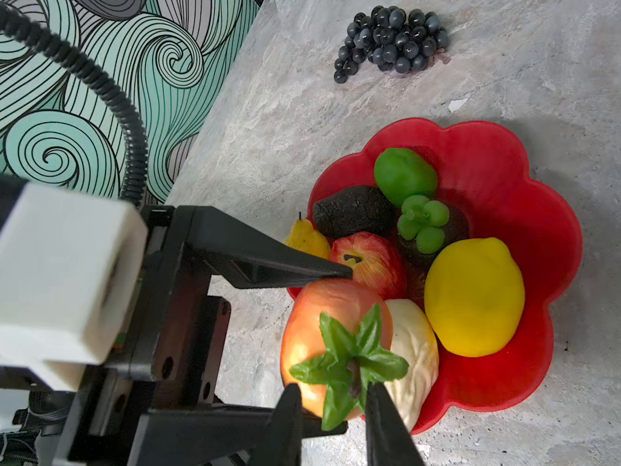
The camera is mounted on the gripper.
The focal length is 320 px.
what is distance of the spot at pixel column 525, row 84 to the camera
29.6 cm.

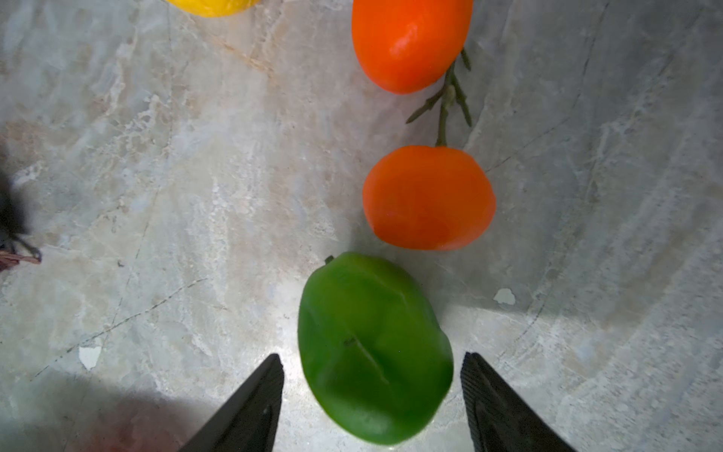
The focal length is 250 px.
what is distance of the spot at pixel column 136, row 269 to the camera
14.5 cm.

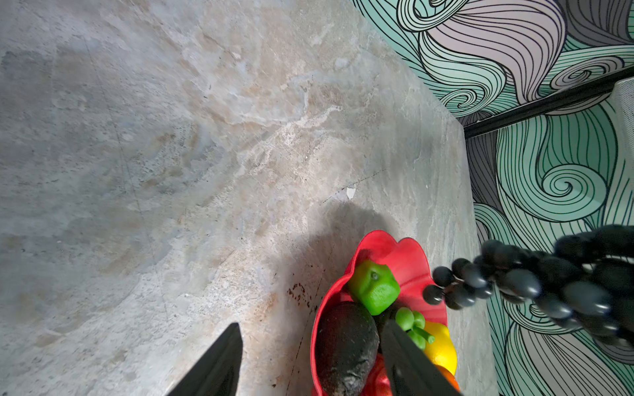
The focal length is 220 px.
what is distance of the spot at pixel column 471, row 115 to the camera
70.0 cm.

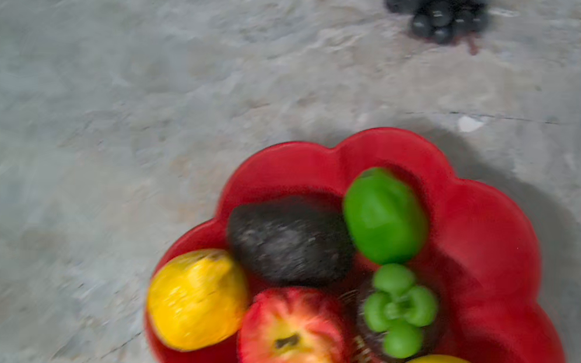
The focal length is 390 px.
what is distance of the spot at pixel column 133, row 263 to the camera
34.4 cm.

